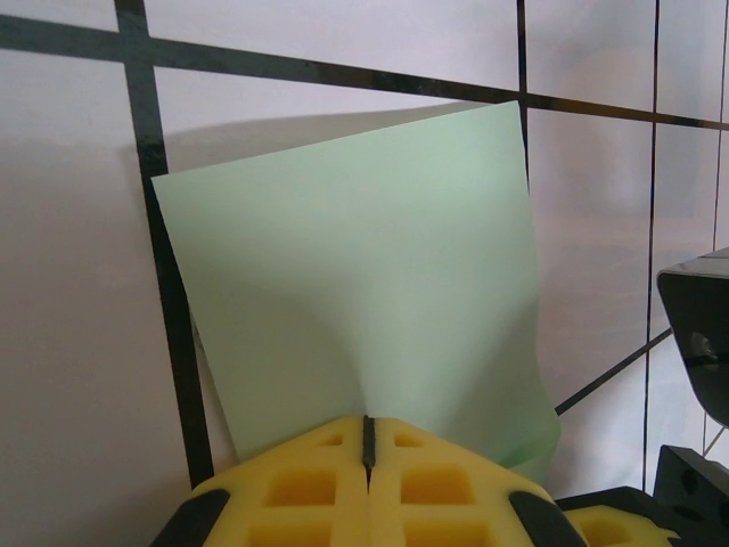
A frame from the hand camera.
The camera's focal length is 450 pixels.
(1) Using depth, how far is the sheet at (353, 285) from point (58, 284)?
Solution: 5.0 centimeters.
(2) Using depth, how far is point (584, 193) from point (690, 464)?
Solution: 8.8 centimeters.
(3) Using depth, how far is point (475, 413) from point (272, 275)?
Solution: 7.2 centimeters.
